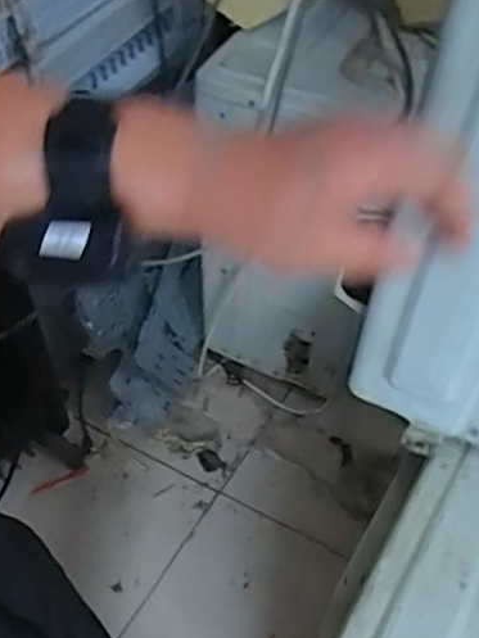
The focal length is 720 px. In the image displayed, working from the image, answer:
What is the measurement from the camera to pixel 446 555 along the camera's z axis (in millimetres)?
682

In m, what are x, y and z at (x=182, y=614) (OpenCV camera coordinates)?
(-0.106, 0.555, 1.263)

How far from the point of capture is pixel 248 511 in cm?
142.5

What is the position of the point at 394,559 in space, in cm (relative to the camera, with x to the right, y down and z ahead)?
(15.0, 23.6, 67.9)

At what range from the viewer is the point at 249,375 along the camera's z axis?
5.359 feet

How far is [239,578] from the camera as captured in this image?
4.331 feet

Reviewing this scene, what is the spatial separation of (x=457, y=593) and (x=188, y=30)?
3.886 ft

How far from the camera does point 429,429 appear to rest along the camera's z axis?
755mm

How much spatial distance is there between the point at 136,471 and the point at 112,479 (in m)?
0.054

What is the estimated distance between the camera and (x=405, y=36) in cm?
127.7

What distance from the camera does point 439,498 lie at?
72.6cm

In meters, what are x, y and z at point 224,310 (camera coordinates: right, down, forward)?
(-0.037, -0.007, 1.558)

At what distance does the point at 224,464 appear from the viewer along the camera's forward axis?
58.81 inches

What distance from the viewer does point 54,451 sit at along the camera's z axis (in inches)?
58.31
